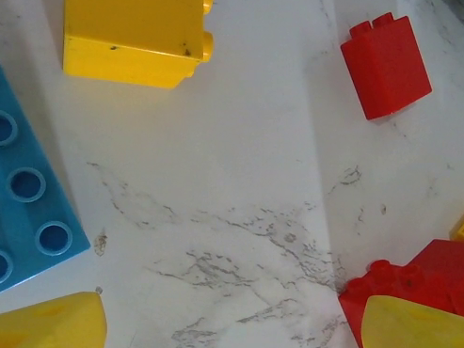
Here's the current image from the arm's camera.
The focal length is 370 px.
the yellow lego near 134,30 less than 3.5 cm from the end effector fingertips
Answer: No
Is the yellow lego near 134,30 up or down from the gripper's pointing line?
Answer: Up
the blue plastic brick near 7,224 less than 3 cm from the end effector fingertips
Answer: No
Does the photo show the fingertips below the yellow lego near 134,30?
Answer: Yes
